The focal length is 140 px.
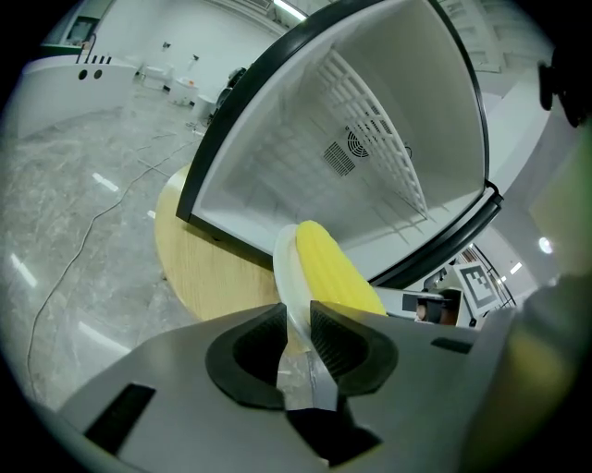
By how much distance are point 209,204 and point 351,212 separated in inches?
15.60

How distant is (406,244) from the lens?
0.908ft

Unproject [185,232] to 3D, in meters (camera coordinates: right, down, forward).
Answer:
(-0.177, -0.006, 0.186)

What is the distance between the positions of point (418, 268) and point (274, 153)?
43.2cm

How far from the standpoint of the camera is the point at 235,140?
0.12 meters

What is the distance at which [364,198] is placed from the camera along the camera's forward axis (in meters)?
0.40

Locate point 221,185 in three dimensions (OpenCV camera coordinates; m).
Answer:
(-0.118, -0.079, 0.193)

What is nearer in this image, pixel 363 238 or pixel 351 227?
pixel 363 238

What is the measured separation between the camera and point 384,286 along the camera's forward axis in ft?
0.98

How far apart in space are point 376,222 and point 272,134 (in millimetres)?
353

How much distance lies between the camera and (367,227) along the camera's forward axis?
0.38 m

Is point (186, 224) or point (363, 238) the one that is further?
point (363, 238)

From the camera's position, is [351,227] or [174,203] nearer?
[174,203]

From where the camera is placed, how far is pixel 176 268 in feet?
0.48

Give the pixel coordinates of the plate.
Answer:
(285, 269)

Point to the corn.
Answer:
(332, 272)

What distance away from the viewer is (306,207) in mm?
411

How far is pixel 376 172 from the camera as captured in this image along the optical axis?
0.35m

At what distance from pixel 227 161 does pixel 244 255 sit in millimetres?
163
